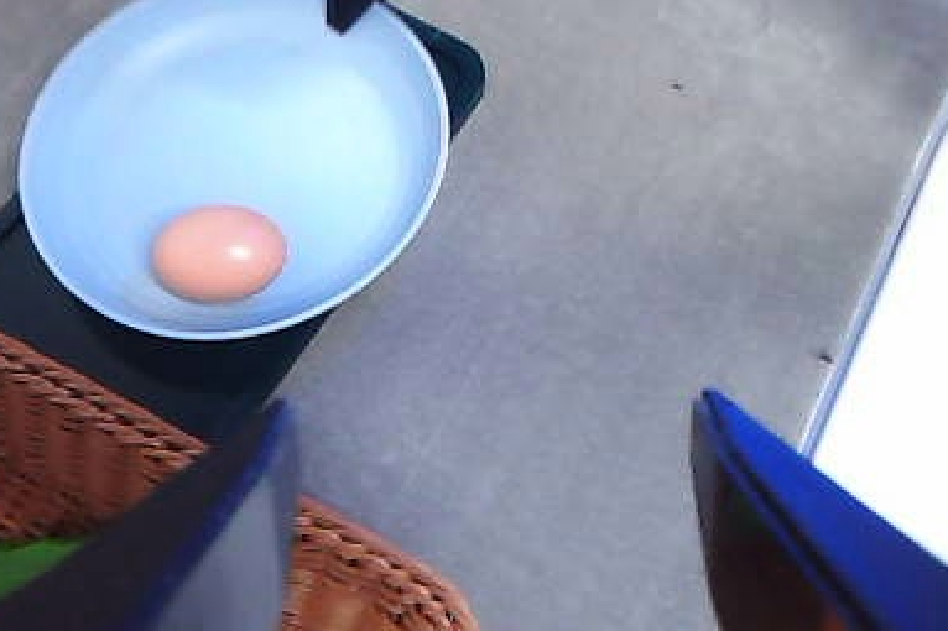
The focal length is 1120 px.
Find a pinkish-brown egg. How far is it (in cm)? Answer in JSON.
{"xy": [219, 251], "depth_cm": 50.3}
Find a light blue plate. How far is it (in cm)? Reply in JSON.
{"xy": [233, 95], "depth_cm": 59.2}
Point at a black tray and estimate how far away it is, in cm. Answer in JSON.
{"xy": [464, 72], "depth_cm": 60.6}
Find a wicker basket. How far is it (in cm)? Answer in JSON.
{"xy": [392, 614], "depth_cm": 41.9}
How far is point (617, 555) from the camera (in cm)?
48.1
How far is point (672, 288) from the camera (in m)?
0.548
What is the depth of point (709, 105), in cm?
60.5
